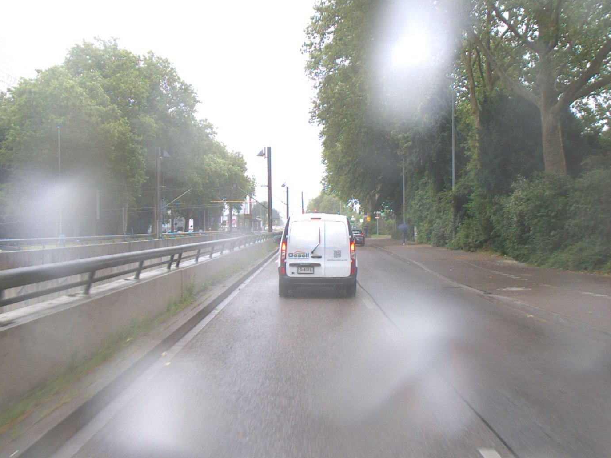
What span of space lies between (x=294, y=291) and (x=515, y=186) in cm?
1684

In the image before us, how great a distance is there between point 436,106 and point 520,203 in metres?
24.5

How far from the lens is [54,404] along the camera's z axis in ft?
18.3

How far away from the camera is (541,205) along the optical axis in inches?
1036

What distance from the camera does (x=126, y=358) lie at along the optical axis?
7514 mm

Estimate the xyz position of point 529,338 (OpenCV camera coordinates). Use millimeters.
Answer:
(3225, 1496, 10221)

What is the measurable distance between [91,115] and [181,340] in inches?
2557

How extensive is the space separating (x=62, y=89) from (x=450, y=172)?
38.4 metres

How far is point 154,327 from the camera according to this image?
9644 mm

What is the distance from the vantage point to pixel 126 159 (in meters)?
80.2

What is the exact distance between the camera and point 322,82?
6640 cm

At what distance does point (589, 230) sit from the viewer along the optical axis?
2419cm

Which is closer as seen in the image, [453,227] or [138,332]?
[138,332]

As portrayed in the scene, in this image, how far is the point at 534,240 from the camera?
91.5 ft

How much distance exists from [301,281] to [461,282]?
6891 millimetres

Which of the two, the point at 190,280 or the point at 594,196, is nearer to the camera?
the point at 190,280

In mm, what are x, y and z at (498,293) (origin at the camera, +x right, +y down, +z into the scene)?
(4572, 1460, 16862)

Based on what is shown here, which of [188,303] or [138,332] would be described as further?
[188,303]

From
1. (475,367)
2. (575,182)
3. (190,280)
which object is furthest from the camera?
(575,182)

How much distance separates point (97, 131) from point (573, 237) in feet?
177

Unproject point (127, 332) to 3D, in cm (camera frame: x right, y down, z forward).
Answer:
(-216, 120, 878)

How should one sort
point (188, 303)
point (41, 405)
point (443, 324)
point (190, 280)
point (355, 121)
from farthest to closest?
point (355, 121) > point (190, 280) > point (188, 303) > point (443, 324) > point (41, 405)

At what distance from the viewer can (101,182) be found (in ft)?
256
